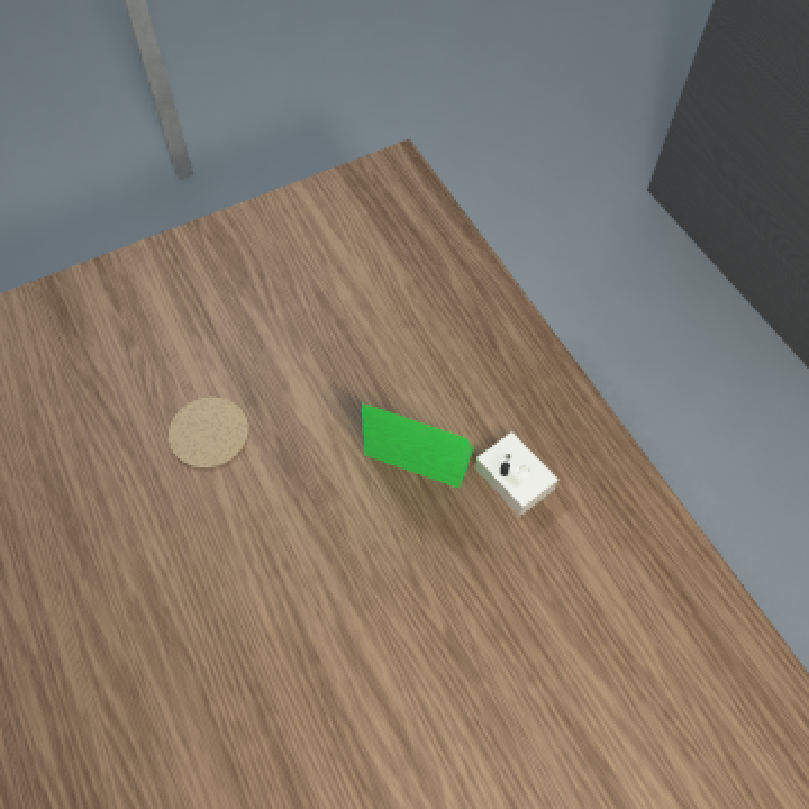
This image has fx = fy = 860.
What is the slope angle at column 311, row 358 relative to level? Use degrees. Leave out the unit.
0
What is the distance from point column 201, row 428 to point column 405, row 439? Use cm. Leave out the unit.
25
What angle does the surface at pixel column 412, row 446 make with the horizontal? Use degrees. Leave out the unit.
90
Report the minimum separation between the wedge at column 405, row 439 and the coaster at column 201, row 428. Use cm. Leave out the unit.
13
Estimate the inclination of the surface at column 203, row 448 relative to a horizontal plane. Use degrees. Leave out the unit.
0
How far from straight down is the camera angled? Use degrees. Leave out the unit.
30
